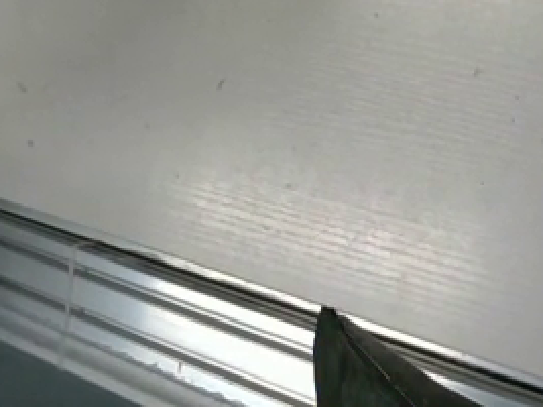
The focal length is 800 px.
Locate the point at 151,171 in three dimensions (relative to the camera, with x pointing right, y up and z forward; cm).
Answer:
(-7.7, 2.0, 50.5)

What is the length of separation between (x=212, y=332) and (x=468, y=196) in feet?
0.57

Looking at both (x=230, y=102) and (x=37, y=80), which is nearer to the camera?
(x=230, y=102)

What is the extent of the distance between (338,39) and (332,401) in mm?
330

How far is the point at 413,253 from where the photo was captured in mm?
427

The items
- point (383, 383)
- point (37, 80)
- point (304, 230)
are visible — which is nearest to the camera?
point (383, 383)

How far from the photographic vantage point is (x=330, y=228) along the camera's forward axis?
448 mm

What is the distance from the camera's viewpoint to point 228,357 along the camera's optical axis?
1.587ft

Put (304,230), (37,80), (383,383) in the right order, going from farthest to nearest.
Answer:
1. (37,80)
2. (304,230)
3. (383,383)

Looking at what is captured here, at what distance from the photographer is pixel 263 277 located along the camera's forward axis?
1.544 feet

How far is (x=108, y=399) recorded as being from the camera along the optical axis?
0.53 meters

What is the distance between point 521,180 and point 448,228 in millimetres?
42

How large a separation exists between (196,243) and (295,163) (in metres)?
0.08

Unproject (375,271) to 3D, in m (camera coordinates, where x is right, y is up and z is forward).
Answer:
(0.054, -0.037, 0.438)

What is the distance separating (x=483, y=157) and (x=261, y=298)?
14.9 centimetres

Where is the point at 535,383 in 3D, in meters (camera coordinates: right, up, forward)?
(0.127, -0.088, 0.403)

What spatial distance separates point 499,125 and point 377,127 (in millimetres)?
61

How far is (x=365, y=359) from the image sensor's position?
11.7 centimetres

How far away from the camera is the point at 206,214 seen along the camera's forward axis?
48.7 cm

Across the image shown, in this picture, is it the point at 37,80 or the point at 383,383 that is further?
the point at 37,80

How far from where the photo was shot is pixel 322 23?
44.2 centimetres

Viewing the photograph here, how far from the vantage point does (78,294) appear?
0.54 metres

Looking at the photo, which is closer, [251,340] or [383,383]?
[383,383]
